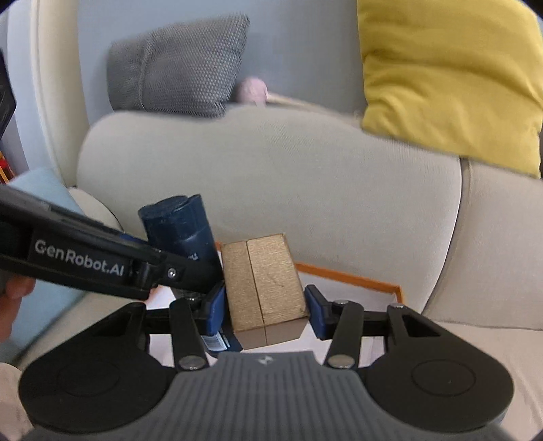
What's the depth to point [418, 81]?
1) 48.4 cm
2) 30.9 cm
2
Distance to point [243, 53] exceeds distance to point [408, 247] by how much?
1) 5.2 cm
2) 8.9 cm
2
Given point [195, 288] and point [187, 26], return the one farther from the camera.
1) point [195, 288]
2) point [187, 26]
2
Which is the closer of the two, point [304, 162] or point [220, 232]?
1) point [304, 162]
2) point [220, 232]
1
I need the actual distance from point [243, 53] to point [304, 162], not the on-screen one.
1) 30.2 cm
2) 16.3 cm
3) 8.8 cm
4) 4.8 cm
1
